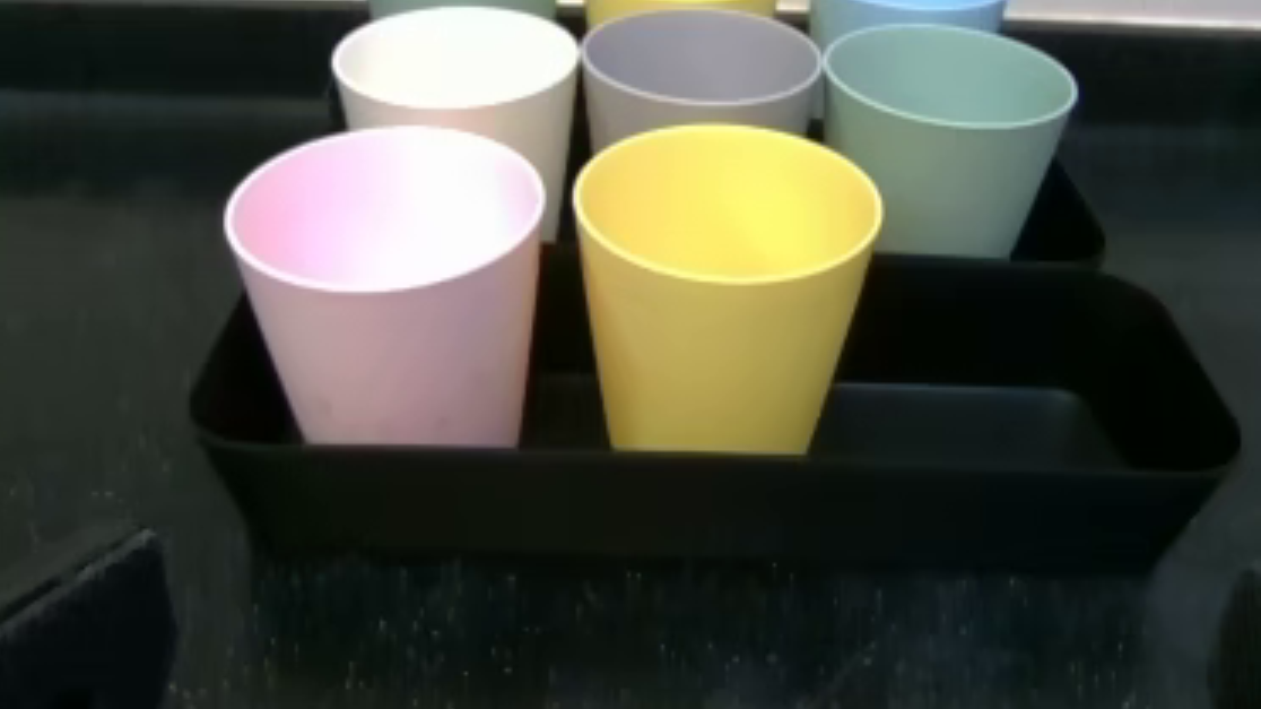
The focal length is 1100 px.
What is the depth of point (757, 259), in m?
0.30
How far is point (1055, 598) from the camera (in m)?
0.28
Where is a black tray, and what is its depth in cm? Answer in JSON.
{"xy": [1032, 432], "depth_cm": 33.2}
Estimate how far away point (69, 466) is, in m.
0.31
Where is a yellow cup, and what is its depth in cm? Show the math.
Pixel: (730, 215)
Opposite edges: (727, 127), (727, 449)
Size in the image = 449 - 127 = 322 px
True size: about 8.5 cm
Distance = focal length * true size / size in the image = 1100 * 8.5 / 322 = 29.0 cm
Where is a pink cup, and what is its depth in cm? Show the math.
Pixel: (381, 218)
Opposite edges: (380, 443), (386, 131)
Size in the image = sqrt((386 - 380)^2 + (443 - 131)^2) = 312 px
True size: about 8.1 cm
Distance = focal length * true size / size in the image = 1100 * 8.1 / 312 = 28.6 cm
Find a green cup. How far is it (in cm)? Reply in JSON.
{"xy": [971, 83], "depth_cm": 37.2}
